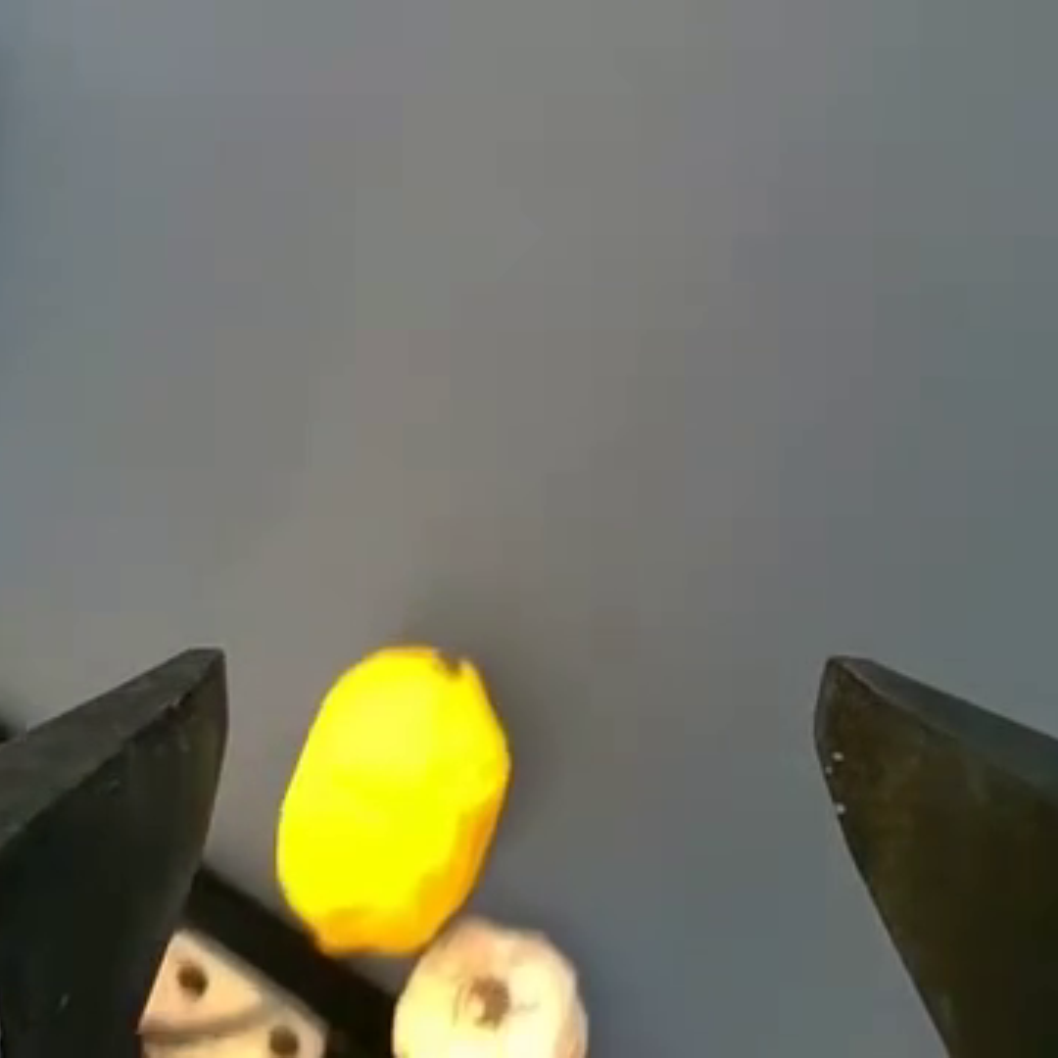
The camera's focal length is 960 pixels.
If a printer prints this photo starting from its bottom edge, which of the whitish bulb at (492, 997) or the yellow lemon at (398, 780) gets printed first?
The whitish bulb
If this picture were rotated 90 degrees clockwise, which of the yellow lemon at (398, 780) or the whitish bulb at (492, 997) would be further left?
The whitish bulb
